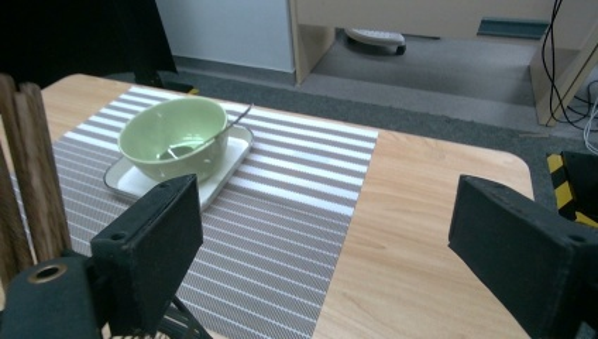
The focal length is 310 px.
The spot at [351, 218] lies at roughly 0.325m from the camera.
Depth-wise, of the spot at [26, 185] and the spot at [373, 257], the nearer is the spot at [26, 185].
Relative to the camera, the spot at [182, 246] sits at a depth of 0.081m.
